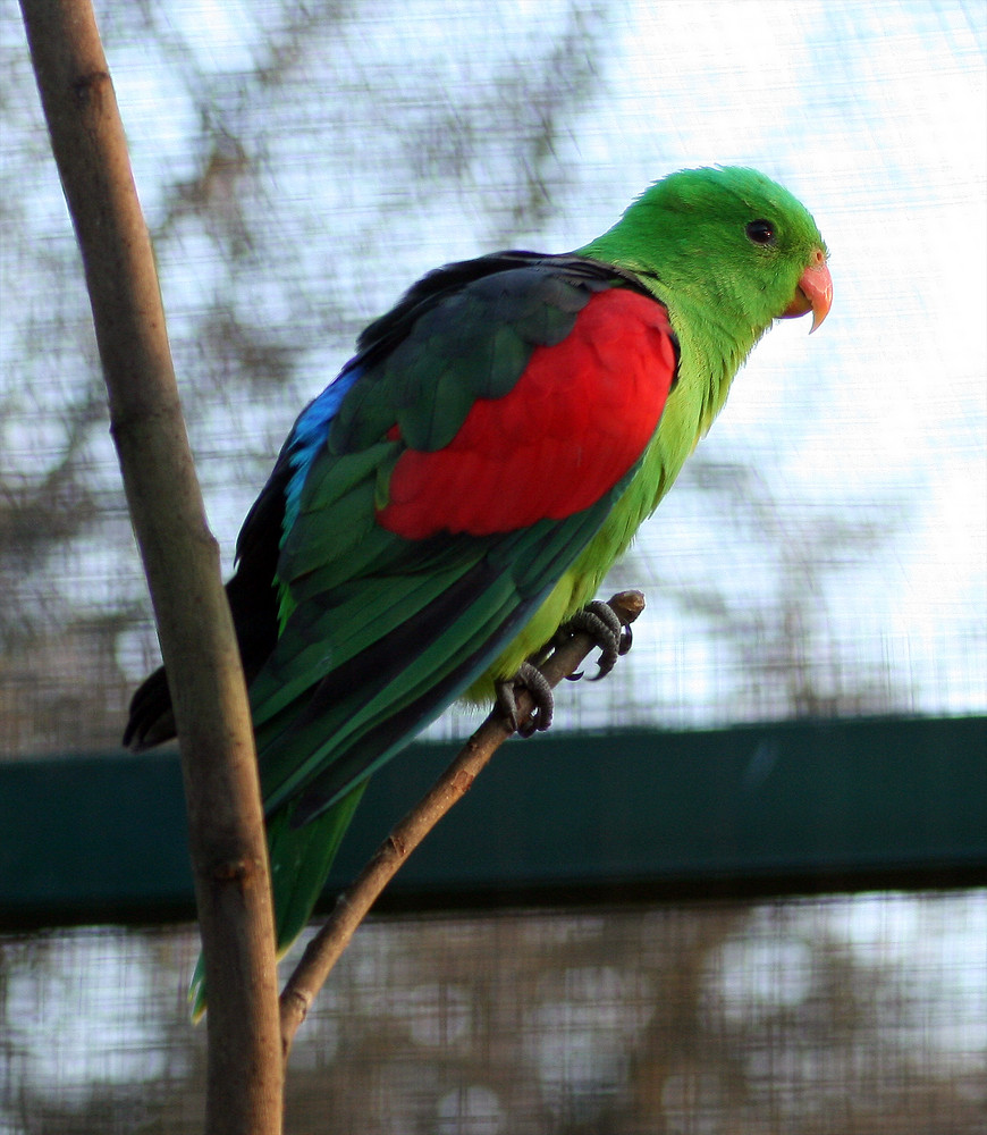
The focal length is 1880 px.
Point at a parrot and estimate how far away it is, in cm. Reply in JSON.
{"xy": [481, 484], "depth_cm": 57.7}
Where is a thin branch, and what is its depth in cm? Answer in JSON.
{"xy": [421, 826], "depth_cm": 47.8}
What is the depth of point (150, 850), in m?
0.598
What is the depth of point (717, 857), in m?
0.591
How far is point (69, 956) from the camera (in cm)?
63.1
